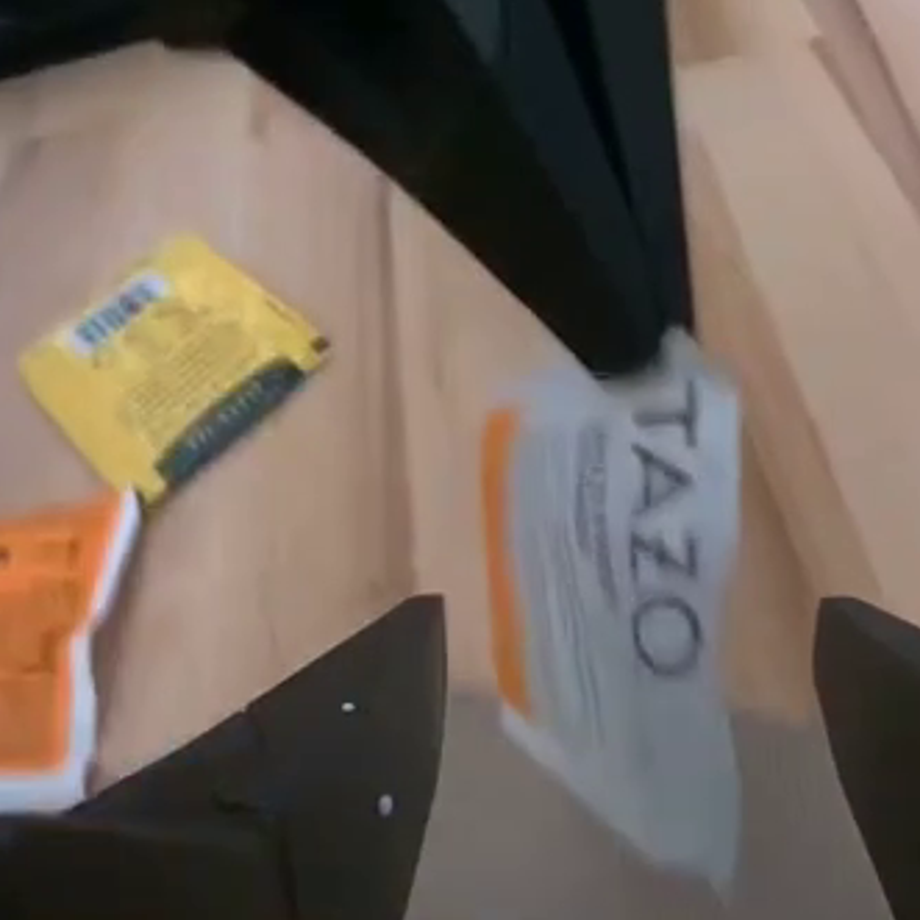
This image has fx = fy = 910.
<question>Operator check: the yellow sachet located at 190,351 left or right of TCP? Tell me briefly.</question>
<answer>Left, judging by the image.</answer>
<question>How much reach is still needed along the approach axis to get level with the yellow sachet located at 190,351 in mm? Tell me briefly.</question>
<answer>142 mm in the pointing direction.</answer>
